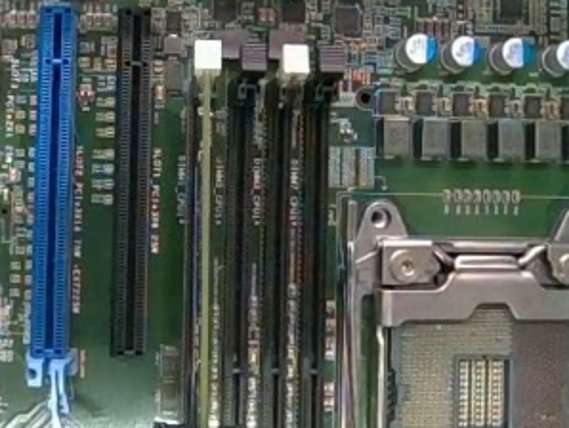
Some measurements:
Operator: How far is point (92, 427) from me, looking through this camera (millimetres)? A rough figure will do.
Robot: ~198mm
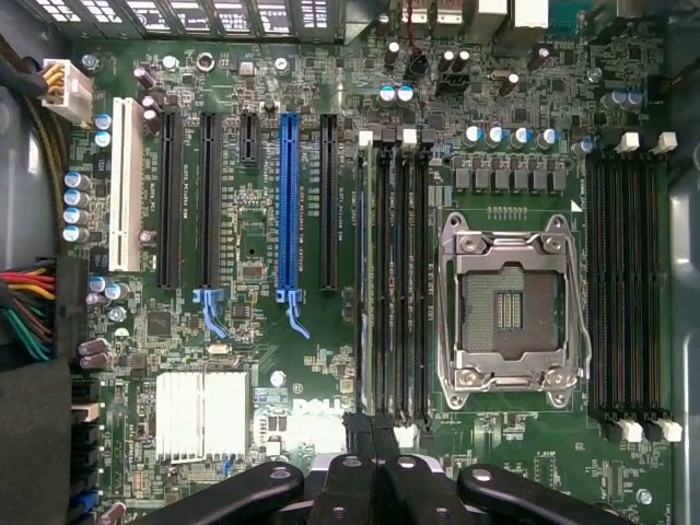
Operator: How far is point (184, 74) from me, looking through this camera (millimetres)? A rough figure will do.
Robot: ~227mm
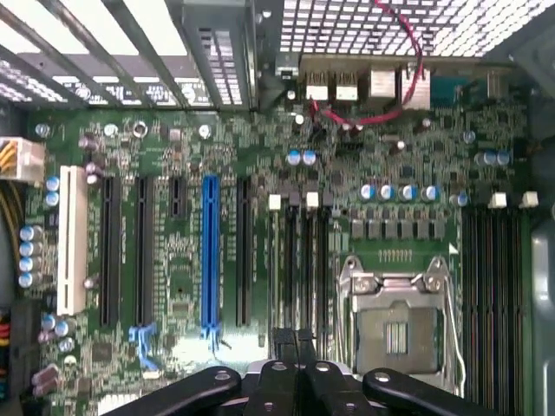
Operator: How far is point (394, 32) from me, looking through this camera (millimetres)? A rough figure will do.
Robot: ~161mm
